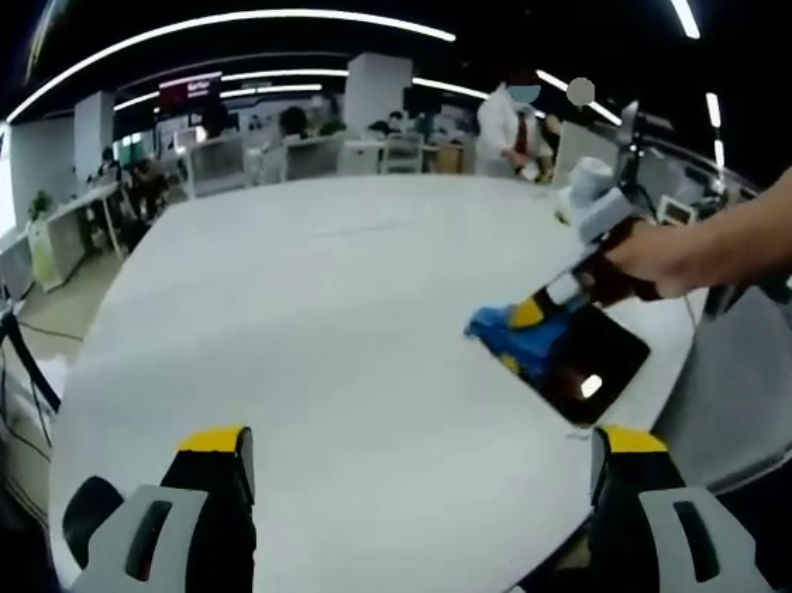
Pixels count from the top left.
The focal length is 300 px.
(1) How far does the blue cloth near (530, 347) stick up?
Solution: As it sits, the blue cloth near (530, 347) is 1.4 inches tall.
